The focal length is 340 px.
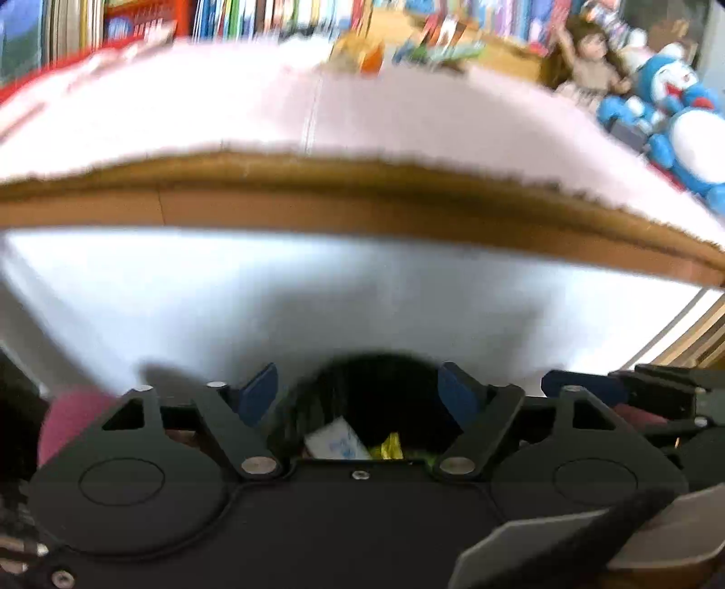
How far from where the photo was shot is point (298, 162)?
17.1 cm

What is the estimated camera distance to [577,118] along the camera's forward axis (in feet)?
1.300

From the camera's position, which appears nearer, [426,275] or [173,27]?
[426,275]

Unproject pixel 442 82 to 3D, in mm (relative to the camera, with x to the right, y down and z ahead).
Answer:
(92, -229, 323)

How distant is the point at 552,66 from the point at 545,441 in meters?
0.850

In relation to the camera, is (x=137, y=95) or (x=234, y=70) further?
(x=234, y=70)

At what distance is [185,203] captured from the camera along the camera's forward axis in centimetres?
20.2

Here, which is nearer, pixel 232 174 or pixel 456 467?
pixel 456 467

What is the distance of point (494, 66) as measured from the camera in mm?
618

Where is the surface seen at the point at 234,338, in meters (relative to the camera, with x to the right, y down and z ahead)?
(-0.138, 0.057, 0.352)

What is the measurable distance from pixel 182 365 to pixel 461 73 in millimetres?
550

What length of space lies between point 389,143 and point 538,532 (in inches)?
7.02

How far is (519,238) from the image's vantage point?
230 mm

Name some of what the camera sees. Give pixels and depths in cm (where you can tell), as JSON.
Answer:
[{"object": "dark round bin", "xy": [375, 385]}, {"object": "crumpled yellow wrapper", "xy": [389, 446]}, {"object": "pinkish cover", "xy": [226, 104], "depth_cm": 18.8}, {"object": "table", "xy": [362, 204], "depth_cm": 20.8}]

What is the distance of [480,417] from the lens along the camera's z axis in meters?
0.076

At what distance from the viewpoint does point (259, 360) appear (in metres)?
0.383

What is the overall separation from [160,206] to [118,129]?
65 mm

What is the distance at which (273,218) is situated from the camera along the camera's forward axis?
0.714ft
